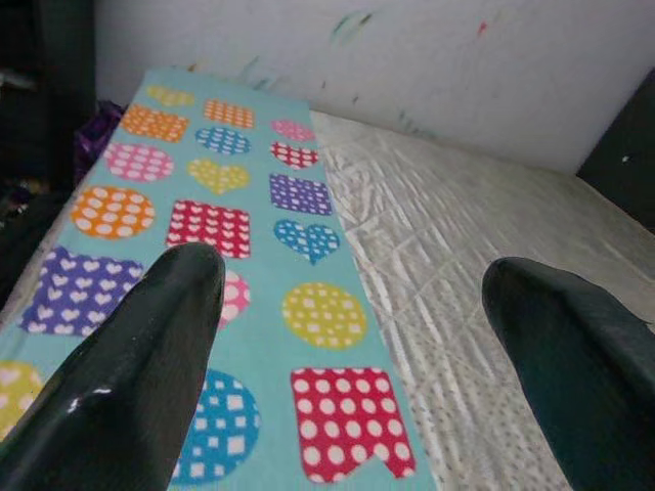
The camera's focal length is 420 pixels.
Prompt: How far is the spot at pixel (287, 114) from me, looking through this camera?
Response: I'd estimate 121.4 cm.

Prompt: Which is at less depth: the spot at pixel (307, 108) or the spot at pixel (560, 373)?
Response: It looks like the spot at pixel (560, 373) is nearer.

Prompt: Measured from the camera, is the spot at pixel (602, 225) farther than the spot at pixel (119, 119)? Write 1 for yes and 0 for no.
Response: 1

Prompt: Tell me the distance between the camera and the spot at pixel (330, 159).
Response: I'd say 107.1 cm.

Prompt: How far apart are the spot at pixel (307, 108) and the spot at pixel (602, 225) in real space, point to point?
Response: ~103.3 cm

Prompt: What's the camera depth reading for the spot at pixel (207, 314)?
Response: Somewhere near 8.7 cm.

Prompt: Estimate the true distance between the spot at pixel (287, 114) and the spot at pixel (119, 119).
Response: About 45.4 cm.

